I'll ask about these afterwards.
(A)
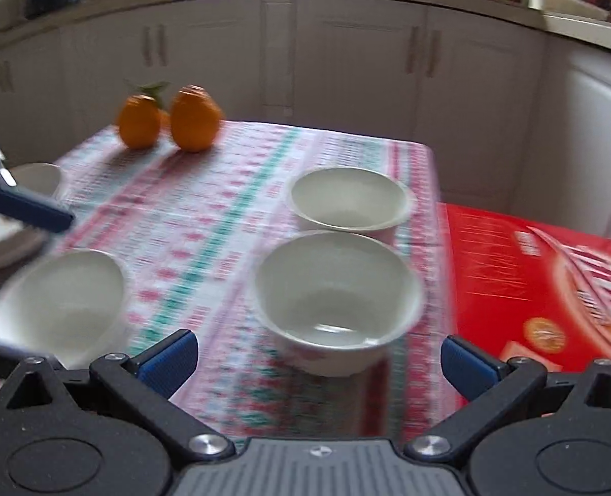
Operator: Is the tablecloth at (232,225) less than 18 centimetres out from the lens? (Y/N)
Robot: N
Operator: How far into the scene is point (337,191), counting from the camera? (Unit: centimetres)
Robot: 36.0
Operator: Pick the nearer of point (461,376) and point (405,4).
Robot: point (461,376)
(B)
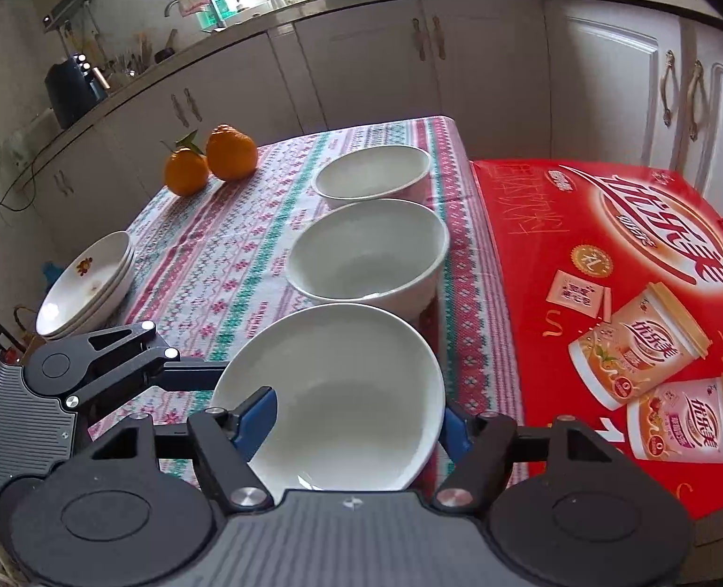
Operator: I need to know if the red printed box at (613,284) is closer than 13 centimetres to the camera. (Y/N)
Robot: N
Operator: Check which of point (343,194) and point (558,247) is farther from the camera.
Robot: point (343,194)
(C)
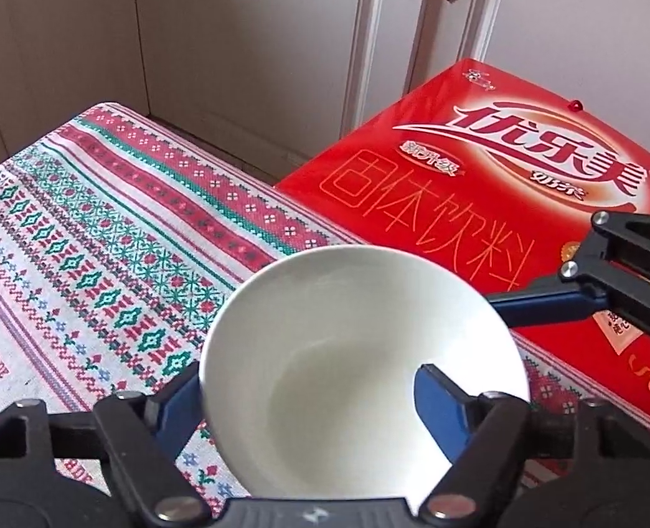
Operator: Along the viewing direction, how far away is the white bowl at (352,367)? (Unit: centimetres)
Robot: 18.4
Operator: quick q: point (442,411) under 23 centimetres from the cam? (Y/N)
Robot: Y
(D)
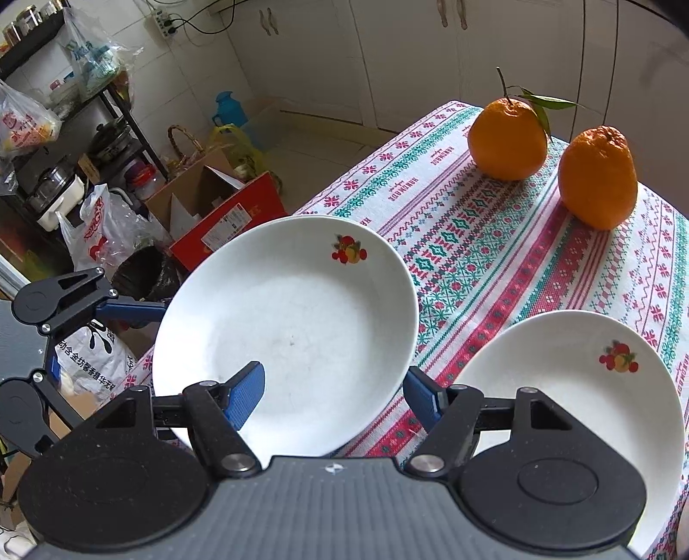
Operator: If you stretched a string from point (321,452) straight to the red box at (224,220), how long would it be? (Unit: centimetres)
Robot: 68.7
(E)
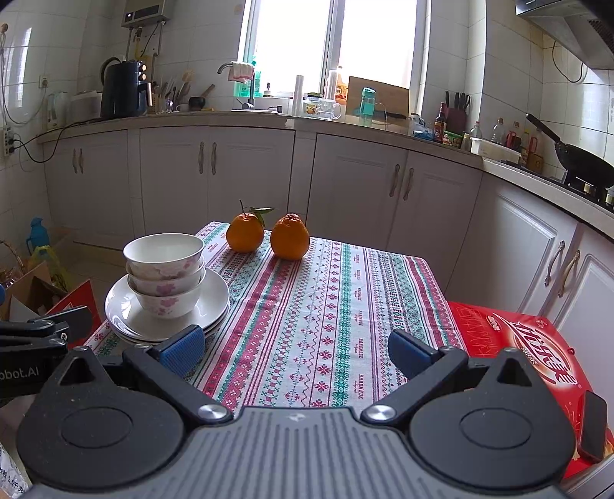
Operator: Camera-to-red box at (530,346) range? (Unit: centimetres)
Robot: 41.2
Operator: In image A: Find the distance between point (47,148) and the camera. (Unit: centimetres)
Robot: 133.0
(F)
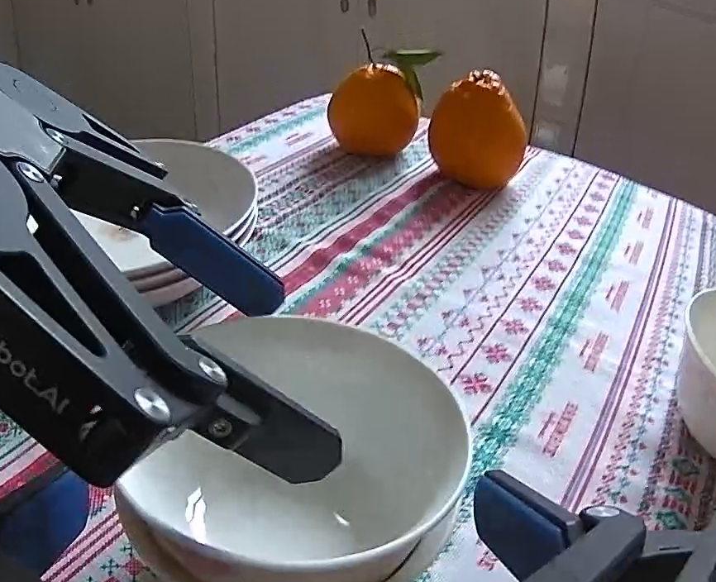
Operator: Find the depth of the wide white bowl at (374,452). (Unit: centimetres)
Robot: 18.6
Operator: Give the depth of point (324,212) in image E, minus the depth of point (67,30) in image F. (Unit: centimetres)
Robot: -31.4
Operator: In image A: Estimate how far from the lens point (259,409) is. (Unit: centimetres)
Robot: 21.3
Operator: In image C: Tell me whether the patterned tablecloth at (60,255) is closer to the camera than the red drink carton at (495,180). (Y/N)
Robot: Y
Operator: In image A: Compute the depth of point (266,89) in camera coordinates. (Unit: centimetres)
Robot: 108.1
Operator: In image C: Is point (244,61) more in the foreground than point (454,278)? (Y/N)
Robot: N
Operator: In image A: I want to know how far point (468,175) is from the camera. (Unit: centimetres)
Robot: 112.6
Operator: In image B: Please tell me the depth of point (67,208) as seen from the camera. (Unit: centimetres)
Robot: 127.6
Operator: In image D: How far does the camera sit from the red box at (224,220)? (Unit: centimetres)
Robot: 72.1
